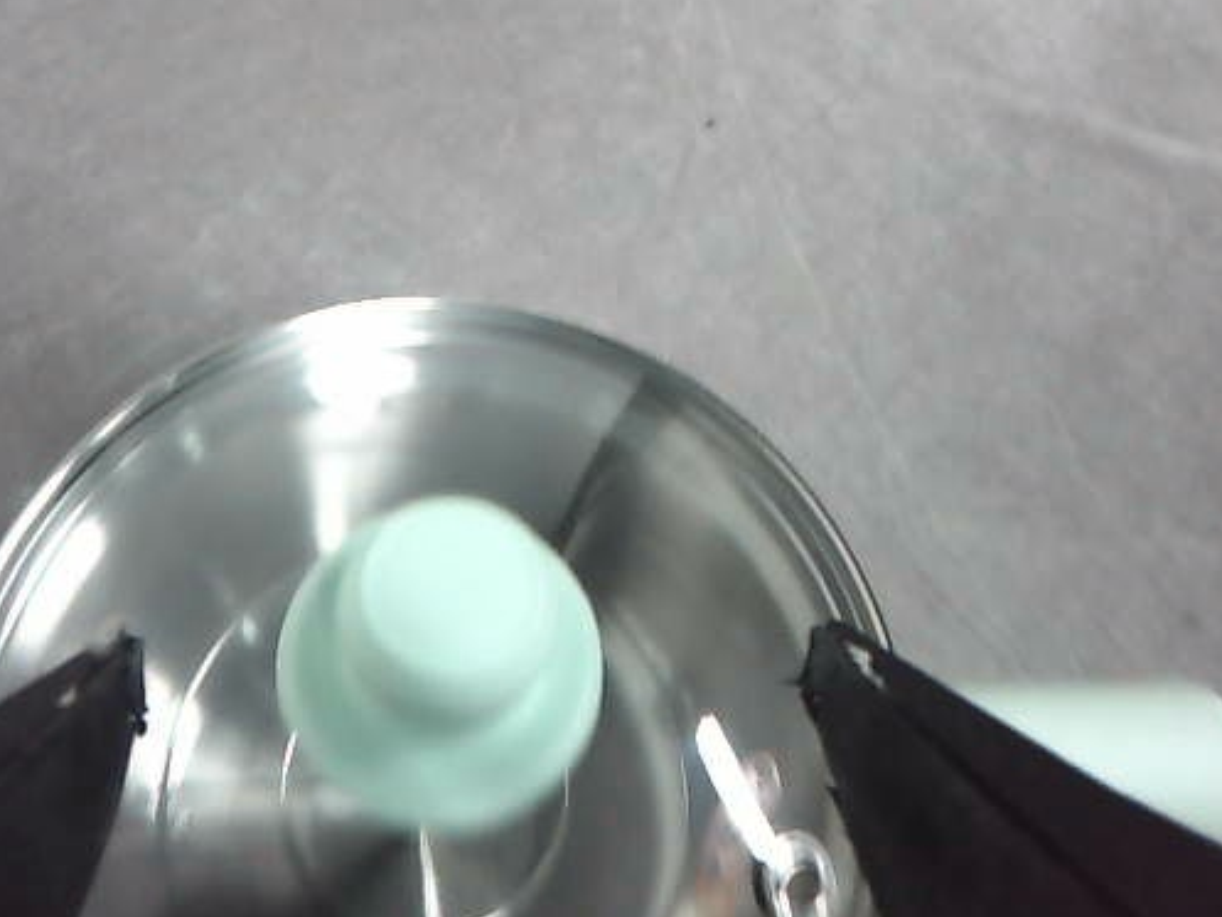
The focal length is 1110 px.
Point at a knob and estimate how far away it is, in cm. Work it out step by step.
Pixel: (438, 650)
Opposite edges: (329, 556), (558, 786)
Size in pixels = √((558 − 329)² + (786 − 556)²) = 325 px
True size ≈ 4.8 cm
Distance = focal length × true size ÷ size in pixels = 1110 × 4.8 ÷ 325 = 16.4 cm
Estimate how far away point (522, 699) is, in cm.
15.8
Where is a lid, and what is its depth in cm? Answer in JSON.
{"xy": [215, 517], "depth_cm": 21.6}
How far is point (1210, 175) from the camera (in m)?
0.472
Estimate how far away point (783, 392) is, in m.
0.399
